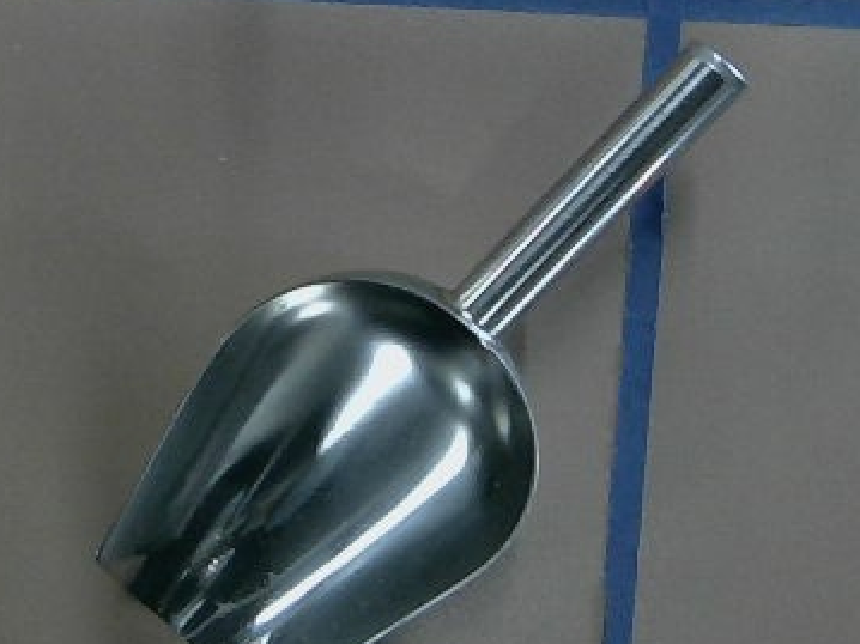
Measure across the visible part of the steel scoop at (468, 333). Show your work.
Actual span ~ 23.2 cm
Opposite edges: (180, 633), (729, 64)
Apparent span = sqrt((729 - 180)**2 + (633 - 64)**2) = 791 px
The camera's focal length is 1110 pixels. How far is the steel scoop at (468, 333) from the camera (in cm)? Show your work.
Depth = focal length * actual span / apparent span = 1110 * 23.2 / 791 = 32.6 cm
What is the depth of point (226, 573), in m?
0.334
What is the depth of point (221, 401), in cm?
32.3
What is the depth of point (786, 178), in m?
0.335
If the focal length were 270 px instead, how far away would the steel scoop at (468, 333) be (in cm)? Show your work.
Depth = focal length * actual span / apparent span = 270 * 23.2 / 791 = 7.9 cm
